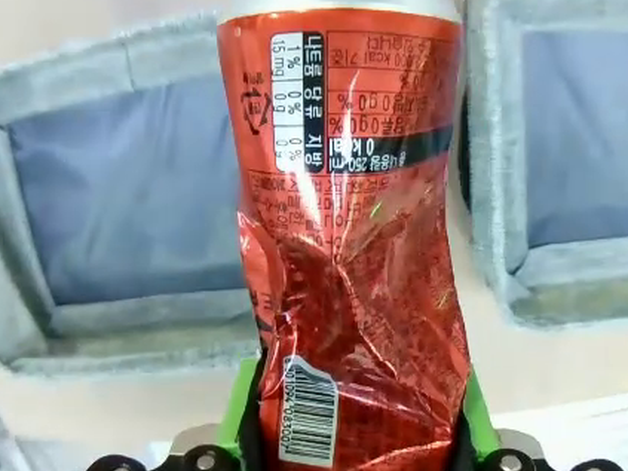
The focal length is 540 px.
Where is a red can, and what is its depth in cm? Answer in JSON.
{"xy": [342, 69], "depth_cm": 8.7}
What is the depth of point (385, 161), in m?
0.094
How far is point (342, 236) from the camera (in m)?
0.098
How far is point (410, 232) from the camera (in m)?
0.104
